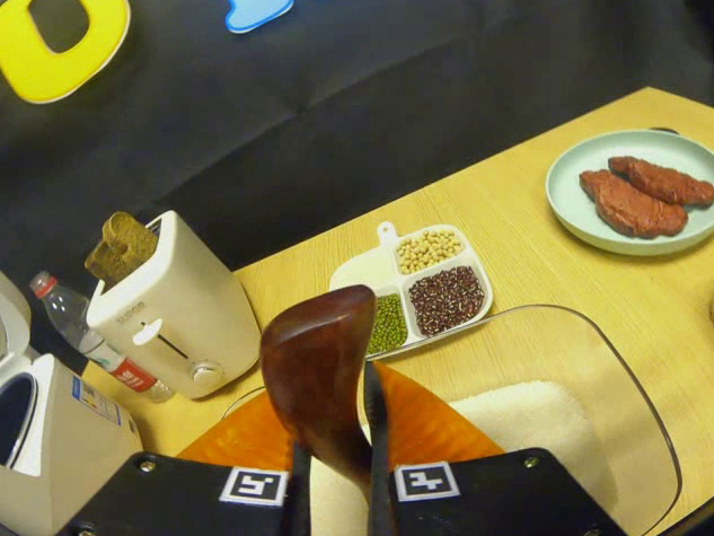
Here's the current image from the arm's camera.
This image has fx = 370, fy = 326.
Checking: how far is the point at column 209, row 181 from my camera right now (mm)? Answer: about 517 millimeters
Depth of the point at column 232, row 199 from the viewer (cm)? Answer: about 54.1 centimeters
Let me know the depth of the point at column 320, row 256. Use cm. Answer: about 46.5 centimeters
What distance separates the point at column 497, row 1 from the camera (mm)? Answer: about 385 millimeters
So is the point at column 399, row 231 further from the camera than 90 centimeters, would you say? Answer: no
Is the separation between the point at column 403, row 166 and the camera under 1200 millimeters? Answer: yes
